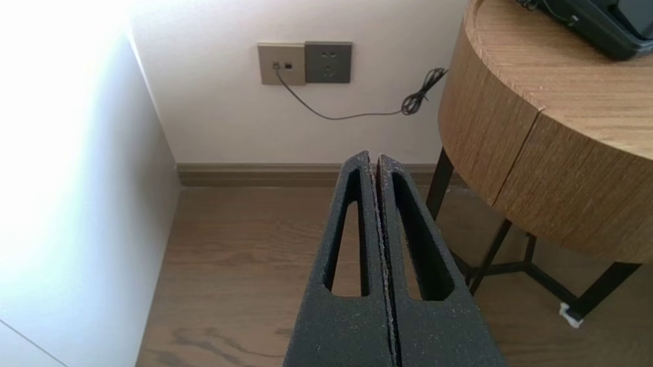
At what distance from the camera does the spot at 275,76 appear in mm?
about 846 mm
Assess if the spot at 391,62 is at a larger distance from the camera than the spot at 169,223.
no
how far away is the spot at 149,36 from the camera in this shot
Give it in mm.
about 786 mm
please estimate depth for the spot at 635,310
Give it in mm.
about 879 mm
